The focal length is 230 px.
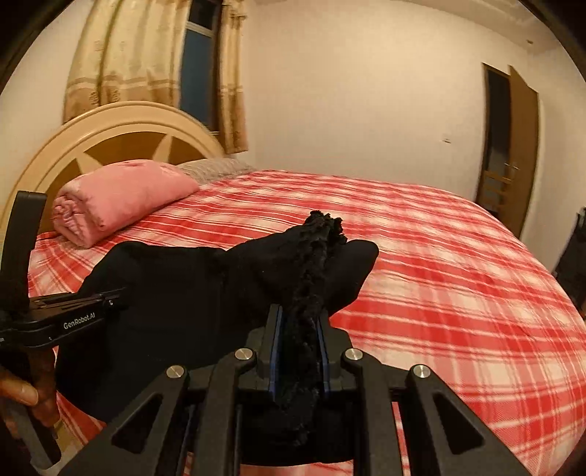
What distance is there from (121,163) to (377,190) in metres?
1.18

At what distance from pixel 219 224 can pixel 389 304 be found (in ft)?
1.63

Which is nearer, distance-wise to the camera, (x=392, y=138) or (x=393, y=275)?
(x=393, y=275)

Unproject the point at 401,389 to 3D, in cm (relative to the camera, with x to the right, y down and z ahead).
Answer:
(3.8, 4.9, 6.3)

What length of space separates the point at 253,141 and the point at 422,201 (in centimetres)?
162.9

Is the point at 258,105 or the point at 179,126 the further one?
the point at 258,105

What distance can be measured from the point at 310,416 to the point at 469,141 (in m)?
2.63

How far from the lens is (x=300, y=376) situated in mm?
86

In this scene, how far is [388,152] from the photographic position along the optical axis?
1.89 meters

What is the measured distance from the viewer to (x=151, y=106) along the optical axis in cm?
91.2

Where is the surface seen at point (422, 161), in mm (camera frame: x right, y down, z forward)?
(1260, -888, 1844)

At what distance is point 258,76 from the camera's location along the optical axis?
5.512 ft

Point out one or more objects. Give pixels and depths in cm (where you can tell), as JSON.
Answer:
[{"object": "brown door", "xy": [513, 147]}, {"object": "plaid bed", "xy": [440, 256], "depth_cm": 47.2}, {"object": "pants", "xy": [319, 253], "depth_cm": 13.4}]

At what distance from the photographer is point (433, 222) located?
68.9 cm

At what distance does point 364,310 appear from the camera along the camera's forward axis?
0.34 metres

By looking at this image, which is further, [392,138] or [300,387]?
[392,138]

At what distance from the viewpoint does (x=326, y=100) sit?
176.3 centimetres

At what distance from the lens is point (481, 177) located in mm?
1674
